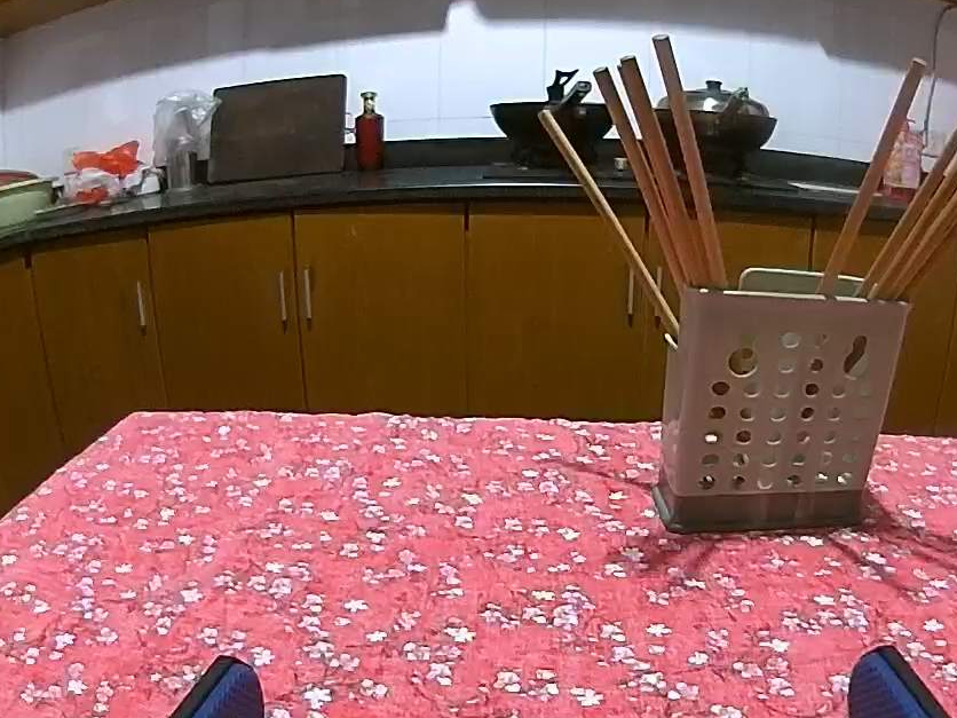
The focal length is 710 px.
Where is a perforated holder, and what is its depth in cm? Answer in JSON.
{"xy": [777, 376], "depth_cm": 36.9}
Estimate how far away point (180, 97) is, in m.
1.661
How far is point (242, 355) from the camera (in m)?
1.509
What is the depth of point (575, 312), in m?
1.505
